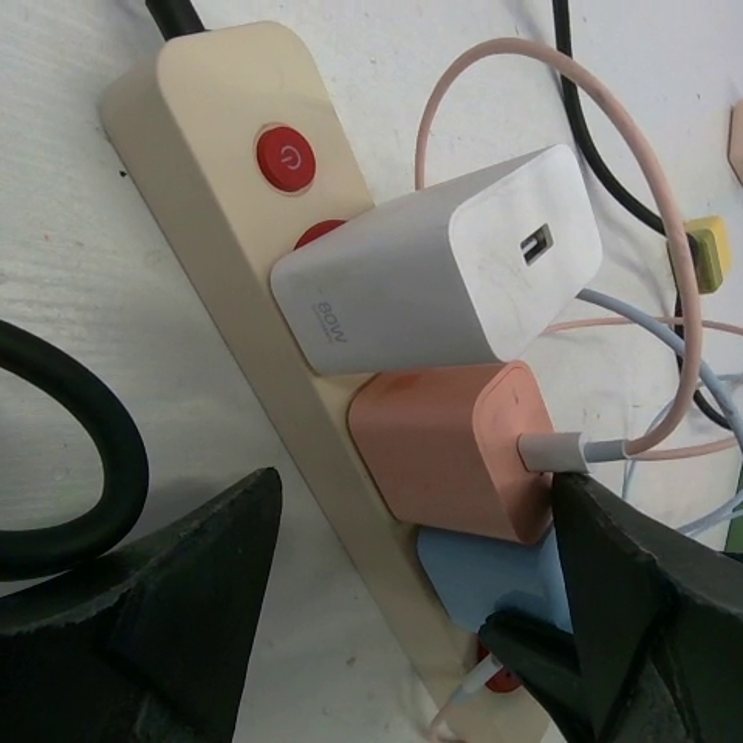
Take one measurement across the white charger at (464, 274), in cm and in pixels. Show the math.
True span ≈ 7.5 cm
Opposite edges: (292, 332), (596, 231)
Span in pixels = √((596 - 292)² + (332 - 231)²) = 320 px
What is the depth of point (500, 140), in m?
0.262
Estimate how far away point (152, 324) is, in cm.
15.0
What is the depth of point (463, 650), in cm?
19.1
